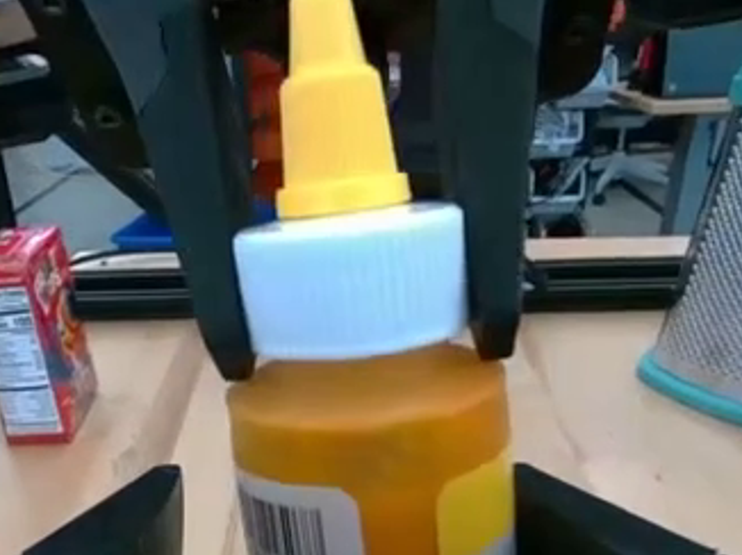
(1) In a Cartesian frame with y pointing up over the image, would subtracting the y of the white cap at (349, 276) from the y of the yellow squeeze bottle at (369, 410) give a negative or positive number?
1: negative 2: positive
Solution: 1
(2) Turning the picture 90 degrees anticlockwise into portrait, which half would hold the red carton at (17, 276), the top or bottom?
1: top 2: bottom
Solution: 2
